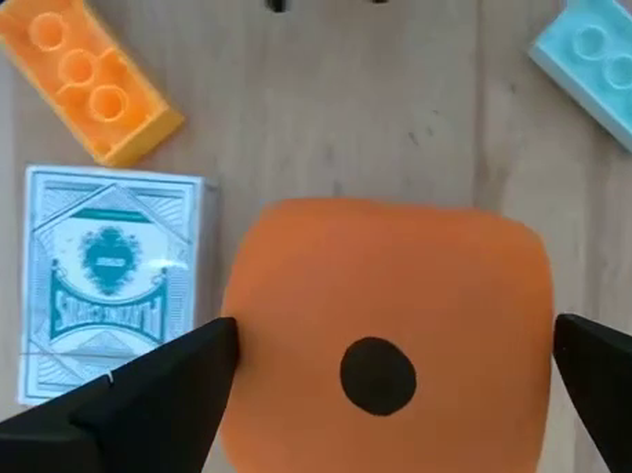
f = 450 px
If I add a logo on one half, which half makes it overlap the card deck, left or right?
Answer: Left.
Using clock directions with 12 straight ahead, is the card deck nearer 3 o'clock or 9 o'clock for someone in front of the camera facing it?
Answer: 3 o'clock.
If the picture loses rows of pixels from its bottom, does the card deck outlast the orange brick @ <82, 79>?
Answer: No.
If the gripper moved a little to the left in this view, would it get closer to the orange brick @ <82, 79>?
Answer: Yes.
